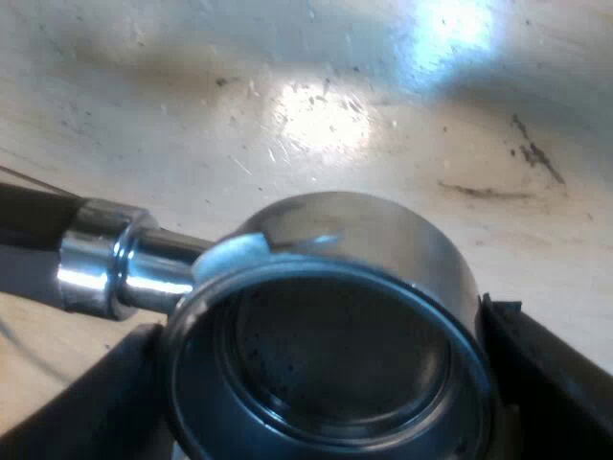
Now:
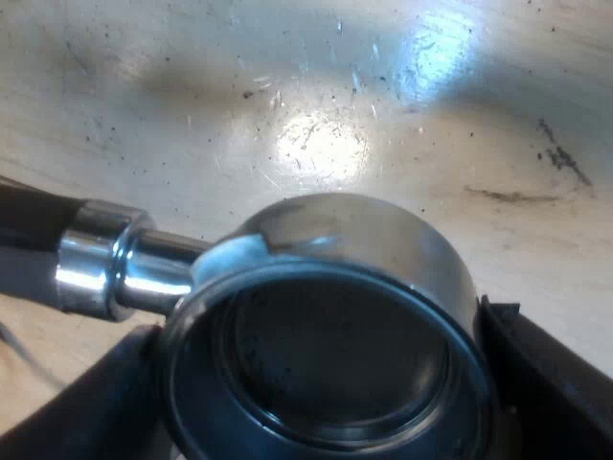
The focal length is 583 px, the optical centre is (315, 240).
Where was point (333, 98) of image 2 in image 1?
[306, 87]
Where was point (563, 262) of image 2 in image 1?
[535, 259]
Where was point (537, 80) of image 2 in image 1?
[512, 75]
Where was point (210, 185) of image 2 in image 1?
[185, 173]
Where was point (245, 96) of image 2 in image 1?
[219, 84]
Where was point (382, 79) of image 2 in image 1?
[355, 69]
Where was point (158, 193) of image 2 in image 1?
[134, 179]
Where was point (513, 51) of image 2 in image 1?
[488, 44]
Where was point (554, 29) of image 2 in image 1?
[529, 22]
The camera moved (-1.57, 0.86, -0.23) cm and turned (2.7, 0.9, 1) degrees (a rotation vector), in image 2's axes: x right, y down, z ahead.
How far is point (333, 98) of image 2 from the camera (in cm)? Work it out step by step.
In image 1: (306, 87)
Lens distortion: small
Corrected for the turn = (306, 87) rotated by (-2.7, -0.9, -1) degrees = (295, 116)
Disparity in x = 295 - 333 = -38 px
Pixels from centre = 295 - 315 = -20 px
Depth = (focal length × move right - pixels from centre × move ahead) / disparity = (583 × (-1.57) - (-20) × (-0.23)) / (-38) = (-915.31 - 4.6) / (-38) = -919.91 / (-38) = 24.2 cm
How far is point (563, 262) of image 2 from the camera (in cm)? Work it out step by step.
In image 1: (535, 259)
Lens distortion: small
Corrected for the turn = (535, 259) rotated by (-2.7, -0.9, -1) degrees = (526, 283)
Disparity in x = 526 - 563 = -37 px
Pixels from centre = 526 - 315 = 211 px
Depth = (focal length × move right - pixels from centre × move ahead) / disparity = (583 × (-1.57) - 211 × (-0.23)) / (-37) = (-915.31 - (-48.53)) / (-37) = -866.78 / (-37) = 23.4 cm
